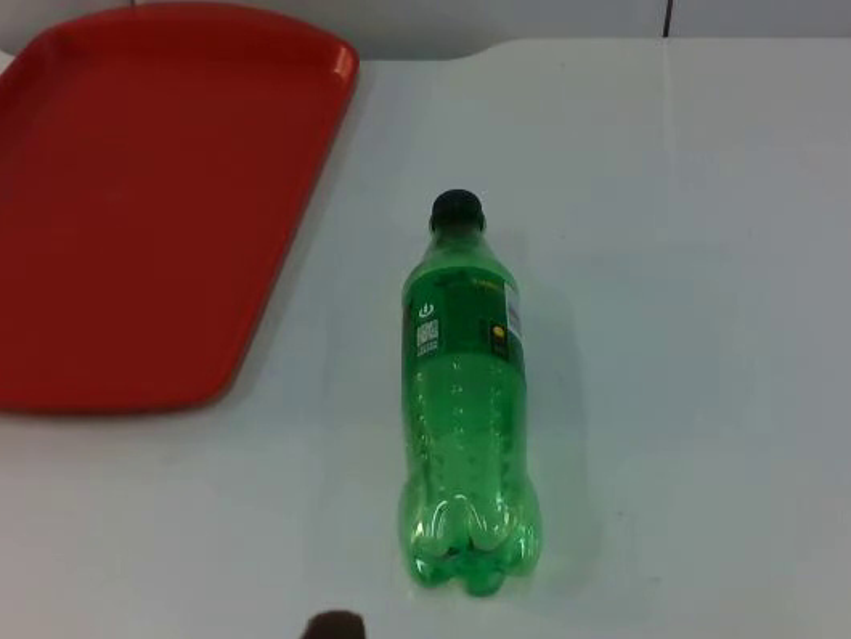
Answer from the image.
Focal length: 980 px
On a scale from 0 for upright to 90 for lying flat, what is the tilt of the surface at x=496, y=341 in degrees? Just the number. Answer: 62
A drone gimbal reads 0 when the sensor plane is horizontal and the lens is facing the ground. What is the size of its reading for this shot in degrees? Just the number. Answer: 45
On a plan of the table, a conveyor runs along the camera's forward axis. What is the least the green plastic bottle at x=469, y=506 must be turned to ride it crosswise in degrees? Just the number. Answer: 90
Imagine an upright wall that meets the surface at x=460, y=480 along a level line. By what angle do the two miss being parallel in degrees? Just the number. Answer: 71
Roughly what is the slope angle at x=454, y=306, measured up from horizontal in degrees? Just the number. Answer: 3
